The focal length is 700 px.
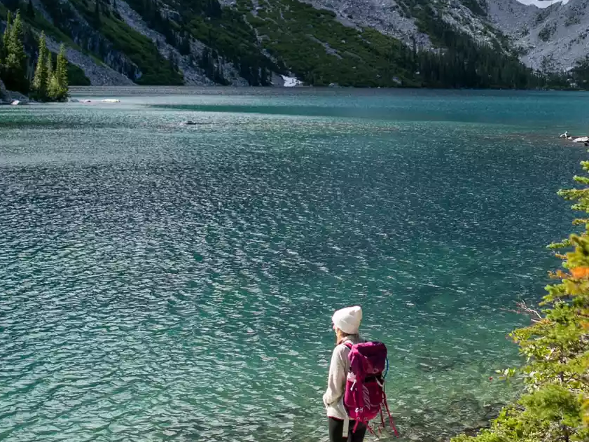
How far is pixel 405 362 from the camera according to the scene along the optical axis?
2541cm

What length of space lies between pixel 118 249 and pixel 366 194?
24.2 metres

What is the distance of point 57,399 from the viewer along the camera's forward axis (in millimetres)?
22363

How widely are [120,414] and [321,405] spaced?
6.05 metres

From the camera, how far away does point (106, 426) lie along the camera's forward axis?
20655 mm

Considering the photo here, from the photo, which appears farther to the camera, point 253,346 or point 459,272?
point 459,272

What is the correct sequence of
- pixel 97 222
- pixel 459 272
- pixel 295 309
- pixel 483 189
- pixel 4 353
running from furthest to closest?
pixel 483 189
pixel 97 222
pixel 459 272
pixel 295 309
pixel 4 353

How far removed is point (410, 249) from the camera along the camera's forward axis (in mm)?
41191

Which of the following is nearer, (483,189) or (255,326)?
(255,326)

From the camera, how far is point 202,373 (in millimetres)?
24554

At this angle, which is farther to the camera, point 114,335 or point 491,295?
point 491,295

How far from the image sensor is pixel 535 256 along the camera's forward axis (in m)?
39.4

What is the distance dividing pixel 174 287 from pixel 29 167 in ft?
134

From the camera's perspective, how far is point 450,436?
2028cm

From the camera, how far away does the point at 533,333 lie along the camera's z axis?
18.0m

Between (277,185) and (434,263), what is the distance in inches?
1008

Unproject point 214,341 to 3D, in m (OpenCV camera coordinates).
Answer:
(-3.04, 4.63, 27.42)

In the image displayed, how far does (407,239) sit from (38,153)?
51.0 m

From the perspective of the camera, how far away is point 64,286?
111 feet

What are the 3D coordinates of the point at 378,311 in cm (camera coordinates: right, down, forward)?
(369, 395, 3063)

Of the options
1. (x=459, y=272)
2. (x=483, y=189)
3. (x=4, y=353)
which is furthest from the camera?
(x=483, y=189)

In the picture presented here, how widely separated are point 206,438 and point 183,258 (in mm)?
19535

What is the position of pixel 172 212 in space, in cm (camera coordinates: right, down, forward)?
(-865, -60, 5103)
